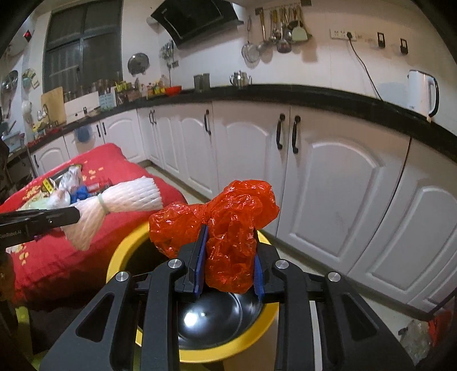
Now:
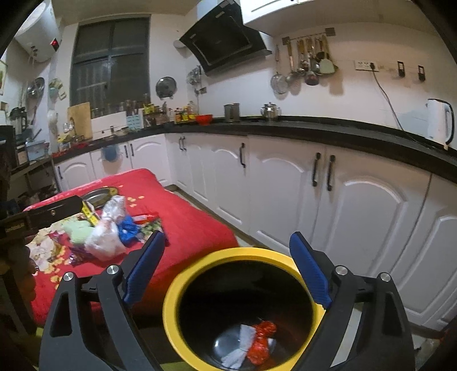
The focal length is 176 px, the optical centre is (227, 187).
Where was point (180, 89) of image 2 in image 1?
[153, 64]
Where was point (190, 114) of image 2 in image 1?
[162, 88]
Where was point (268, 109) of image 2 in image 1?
[238, 77]
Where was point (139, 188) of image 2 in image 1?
[101, 161]
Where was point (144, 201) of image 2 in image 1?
[103, 172]
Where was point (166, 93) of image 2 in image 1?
[138, 70]
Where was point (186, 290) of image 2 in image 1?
[133, 256]
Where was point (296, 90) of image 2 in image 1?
[267, 58]
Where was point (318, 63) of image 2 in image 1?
[290, 31]
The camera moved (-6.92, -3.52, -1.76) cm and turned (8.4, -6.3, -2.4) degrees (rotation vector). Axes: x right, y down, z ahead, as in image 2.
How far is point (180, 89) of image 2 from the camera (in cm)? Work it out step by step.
Same point in image 1: (153, 64)
Lens distortion: too large to triangulate
Estimated depth ≈ 213.4 cm
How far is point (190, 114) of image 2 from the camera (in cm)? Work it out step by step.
Same point in image 1: (162, 88)
Lens distortion: too large to triangulate
Estimated depth ≈ 195.5 cm
